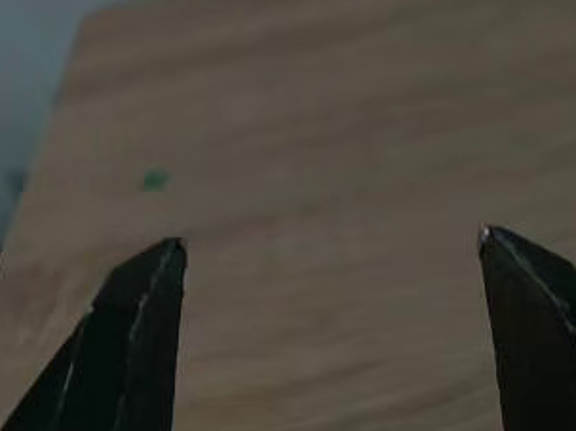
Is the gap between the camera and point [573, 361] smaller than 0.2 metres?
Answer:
Yes.
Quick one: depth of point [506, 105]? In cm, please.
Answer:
39.0 centimetres.
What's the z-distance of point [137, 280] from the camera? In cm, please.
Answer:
9.2 centimetres.
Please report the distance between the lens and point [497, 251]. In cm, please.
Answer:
10.6 centimetres.
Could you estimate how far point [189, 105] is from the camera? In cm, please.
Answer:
45.1 centimetres.
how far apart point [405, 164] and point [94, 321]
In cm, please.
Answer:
29.4 centimetres.
